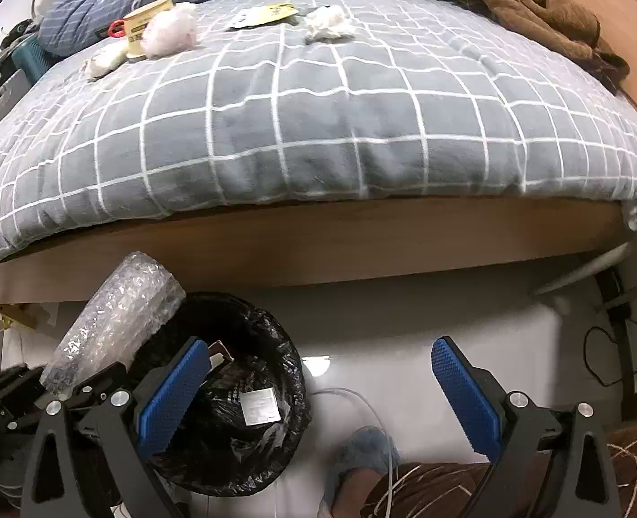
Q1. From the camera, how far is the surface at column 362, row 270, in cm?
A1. About 35 cm

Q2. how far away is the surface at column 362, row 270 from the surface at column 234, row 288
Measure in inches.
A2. About 7 in

